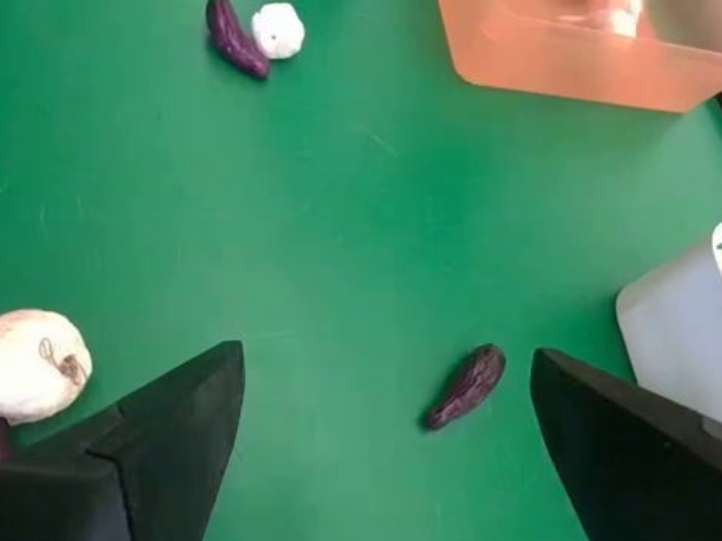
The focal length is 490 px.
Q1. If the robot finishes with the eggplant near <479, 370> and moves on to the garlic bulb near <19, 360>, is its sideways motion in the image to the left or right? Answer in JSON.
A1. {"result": "left"}

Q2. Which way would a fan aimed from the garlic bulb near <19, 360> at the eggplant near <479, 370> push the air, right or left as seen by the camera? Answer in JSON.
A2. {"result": "right"}

